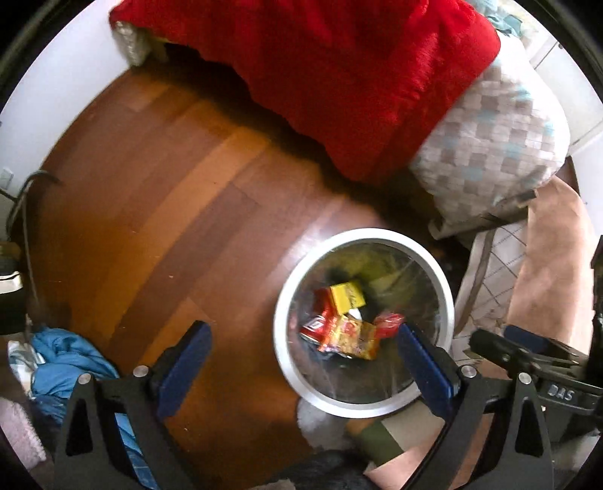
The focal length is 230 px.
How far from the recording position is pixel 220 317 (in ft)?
1.676

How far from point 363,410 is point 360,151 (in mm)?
468

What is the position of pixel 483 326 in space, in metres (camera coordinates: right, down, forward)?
(0.295, 0.120, 0.281)

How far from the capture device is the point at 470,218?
366 mm

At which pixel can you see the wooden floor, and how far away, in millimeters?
(150, 211), 541 millimeters

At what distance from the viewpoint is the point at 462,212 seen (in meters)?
0.369

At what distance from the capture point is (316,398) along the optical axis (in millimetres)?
235

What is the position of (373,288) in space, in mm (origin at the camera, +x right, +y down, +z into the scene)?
(134, 68, 431)

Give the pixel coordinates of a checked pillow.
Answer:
(497,143)

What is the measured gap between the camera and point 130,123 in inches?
23.42

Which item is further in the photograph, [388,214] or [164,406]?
[388,214]

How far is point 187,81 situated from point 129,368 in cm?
103.6

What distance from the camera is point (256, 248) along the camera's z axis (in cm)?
54.8

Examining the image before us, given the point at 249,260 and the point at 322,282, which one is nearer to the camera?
the point at 322,282

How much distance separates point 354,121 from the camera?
39.3 cm

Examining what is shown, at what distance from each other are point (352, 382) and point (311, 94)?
21.99 inches

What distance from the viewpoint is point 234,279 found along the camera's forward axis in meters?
0.530

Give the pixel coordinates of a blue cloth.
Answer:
(64, 362)

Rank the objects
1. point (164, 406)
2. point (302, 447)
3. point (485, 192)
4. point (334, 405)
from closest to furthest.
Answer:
point (164, 406)
point (334, 405)
point (485, 192)
point (302, 447)

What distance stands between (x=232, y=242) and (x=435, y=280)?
0.451m

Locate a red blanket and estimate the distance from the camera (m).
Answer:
(339, 75), 0.328 m
